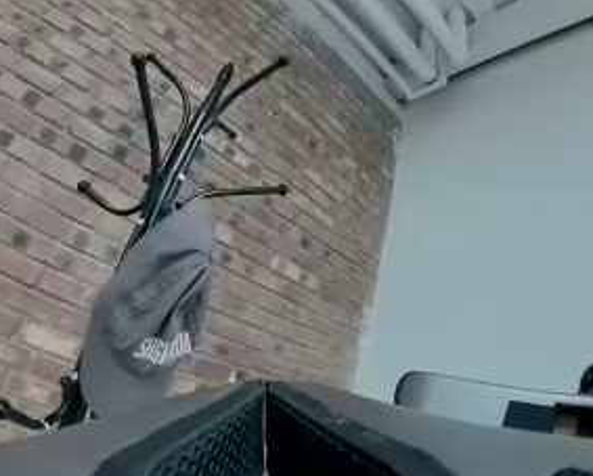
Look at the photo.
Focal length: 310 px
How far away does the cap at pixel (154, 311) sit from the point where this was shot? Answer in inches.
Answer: The depth is 12.0 inches.
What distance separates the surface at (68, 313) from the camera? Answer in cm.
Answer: Somewhere near 57.6 centimeters.
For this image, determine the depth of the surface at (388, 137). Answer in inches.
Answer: Estimated at 60.9 inches.
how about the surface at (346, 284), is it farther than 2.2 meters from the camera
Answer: No.
